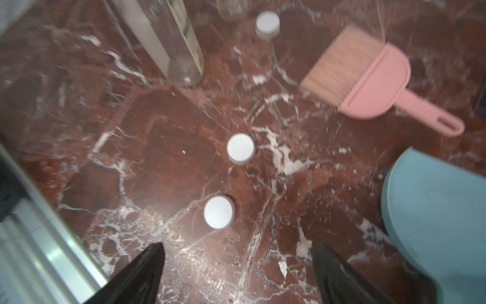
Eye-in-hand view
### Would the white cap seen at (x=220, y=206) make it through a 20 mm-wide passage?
No.

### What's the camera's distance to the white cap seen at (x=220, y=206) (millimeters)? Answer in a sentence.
From the viewpoint of this photo, the white cap seen at (x=220, y=206) is 222 mm away.

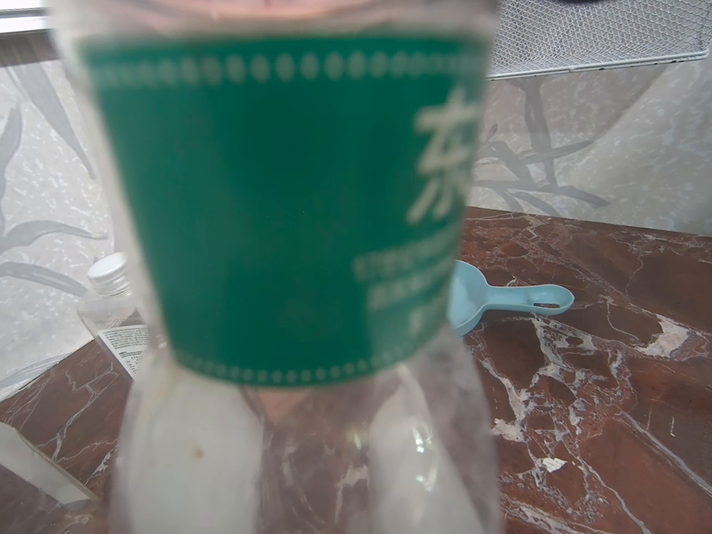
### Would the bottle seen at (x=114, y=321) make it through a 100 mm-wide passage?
Yes.

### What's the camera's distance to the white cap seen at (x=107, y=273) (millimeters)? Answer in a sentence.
From the viewpoint of this photo, the white cap seen at (x=107, y=273) is 277 mm away.

